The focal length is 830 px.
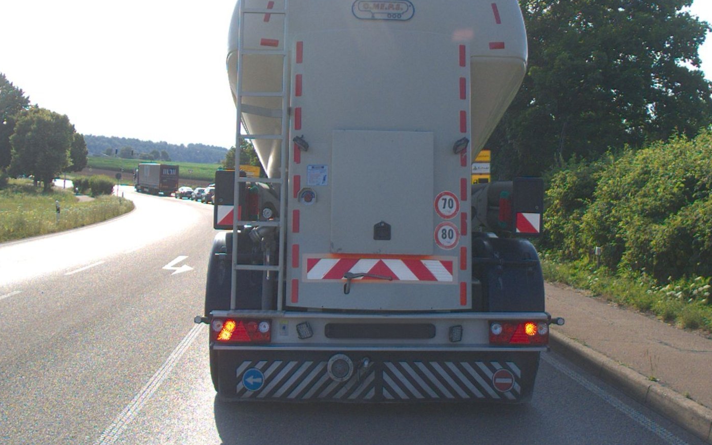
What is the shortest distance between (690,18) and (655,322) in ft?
60.5

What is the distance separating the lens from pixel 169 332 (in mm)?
9361

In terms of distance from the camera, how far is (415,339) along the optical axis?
588 centimetres

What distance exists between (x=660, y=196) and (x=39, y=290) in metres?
9.93

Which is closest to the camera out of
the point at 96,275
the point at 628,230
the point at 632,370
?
the point at 632,370

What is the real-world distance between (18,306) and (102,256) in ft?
29.9

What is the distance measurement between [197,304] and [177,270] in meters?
5.24

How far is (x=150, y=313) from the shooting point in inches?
429

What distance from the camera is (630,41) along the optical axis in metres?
24.5

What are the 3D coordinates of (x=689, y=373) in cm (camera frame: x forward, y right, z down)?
(702, 280, 121)

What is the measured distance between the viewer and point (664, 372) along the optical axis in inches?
277

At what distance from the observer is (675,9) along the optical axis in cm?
2860

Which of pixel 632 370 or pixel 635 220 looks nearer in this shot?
pixel 632 370

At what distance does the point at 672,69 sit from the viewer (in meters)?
26.3

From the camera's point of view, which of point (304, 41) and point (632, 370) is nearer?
point (304, 41)

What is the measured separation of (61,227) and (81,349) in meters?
25.3

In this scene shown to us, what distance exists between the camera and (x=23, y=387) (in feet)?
21.7

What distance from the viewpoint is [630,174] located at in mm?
14943

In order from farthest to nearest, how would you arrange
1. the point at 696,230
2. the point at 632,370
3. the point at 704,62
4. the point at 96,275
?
the point at 704,62 → the point at 96,275 → the point at 696,230 → the point at 632,370

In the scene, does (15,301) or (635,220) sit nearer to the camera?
(15,301)

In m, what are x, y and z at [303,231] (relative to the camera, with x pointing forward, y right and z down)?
(6.02, -0.38, 0.06)

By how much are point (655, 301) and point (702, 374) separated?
4.19 metres

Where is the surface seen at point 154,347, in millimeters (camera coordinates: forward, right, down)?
(8375, -2034, 1202)
